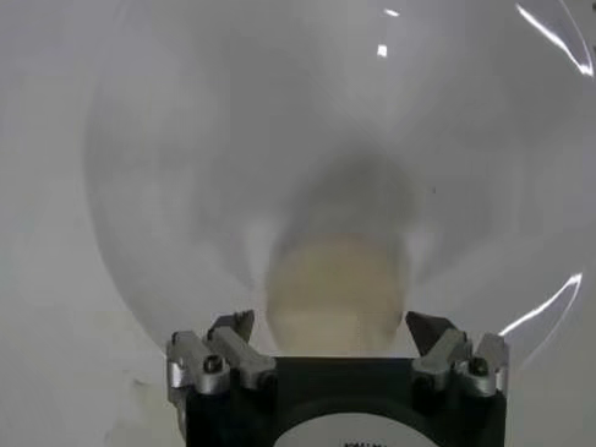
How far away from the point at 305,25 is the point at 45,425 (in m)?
0.293

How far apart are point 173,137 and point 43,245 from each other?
0.104 metres

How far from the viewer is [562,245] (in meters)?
0.263

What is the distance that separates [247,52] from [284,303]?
156mm

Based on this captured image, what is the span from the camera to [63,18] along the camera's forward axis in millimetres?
251

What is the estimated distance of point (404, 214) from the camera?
258mm

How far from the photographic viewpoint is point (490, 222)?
0.260m

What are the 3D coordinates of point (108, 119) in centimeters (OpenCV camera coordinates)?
(-11.0, -6.0, 23.5)

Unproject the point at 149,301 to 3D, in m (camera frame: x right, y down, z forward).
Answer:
(-0.091, 0.048, 0.250)

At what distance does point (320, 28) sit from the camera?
0.814ft

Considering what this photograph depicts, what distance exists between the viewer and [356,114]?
0.833ft

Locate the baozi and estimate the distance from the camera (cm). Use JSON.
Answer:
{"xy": [332, 294], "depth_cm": 25.4}

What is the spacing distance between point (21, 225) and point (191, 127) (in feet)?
0.393

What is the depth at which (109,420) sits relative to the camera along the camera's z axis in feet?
0.820

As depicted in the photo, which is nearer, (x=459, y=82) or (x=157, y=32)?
(x=157, y=32)

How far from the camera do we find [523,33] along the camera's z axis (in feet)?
0.824
